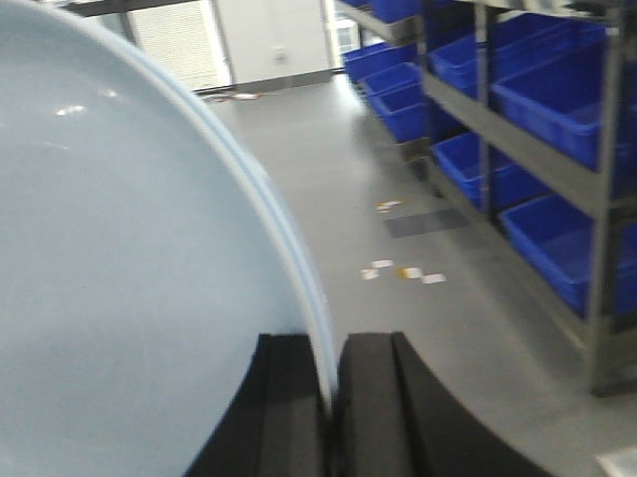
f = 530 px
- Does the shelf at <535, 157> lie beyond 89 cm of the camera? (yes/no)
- yes
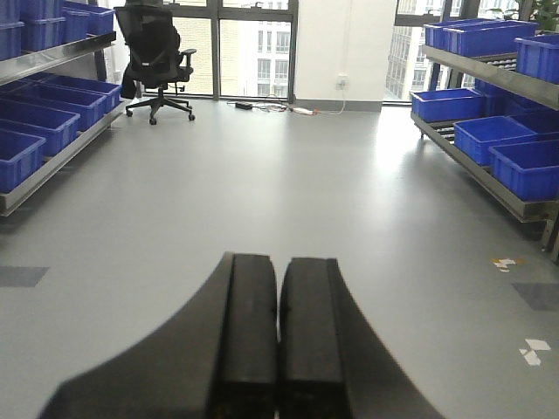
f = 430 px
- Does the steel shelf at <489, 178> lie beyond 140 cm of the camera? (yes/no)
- yes
